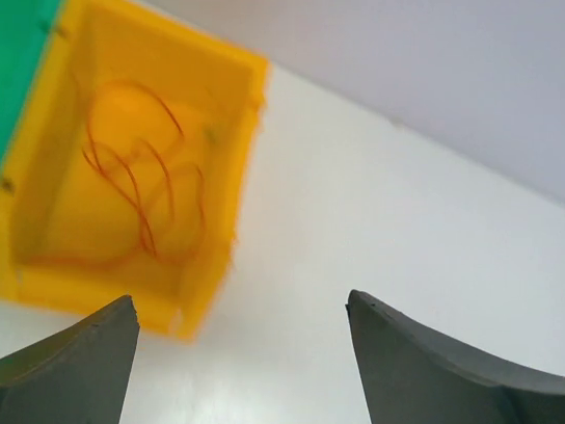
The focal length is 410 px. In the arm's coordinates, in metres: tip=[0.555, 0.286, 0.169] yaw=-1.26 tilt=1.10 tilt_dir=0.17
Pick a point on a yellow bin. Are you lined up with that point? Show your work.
Yellow bin: pixel (114, 201)
Spot straight below the gripper: (200, 312)
Gap right in the picture ≈ -0.055 m
Gap up in the picture ≈ 0.080 m
Picture right, in the arm's axes = (cos(yaw), sin(yaw)) = (cos(-1.26), sin(-1.26)) = (0.306, -0.952)
Picture up, in the arm's axes = (-sin(yaw), cos(yaw)) = (0.952, 0.306)
Move = gap right × picture right + gap up × picture up = -0.055 × (0.306, -0.952) + 0.080 × (0.952, 0.306) = (0.059, 0.077) m
Target = tip + move = (0.555, 0.286) + (0.059, 0.077) = (0.614, 0.363) m
Length of the move = √(0.059² + 0.077²) = 0.097 m
Lined up (within 0.02 m)? 0.097 ≥ 0.02, so no
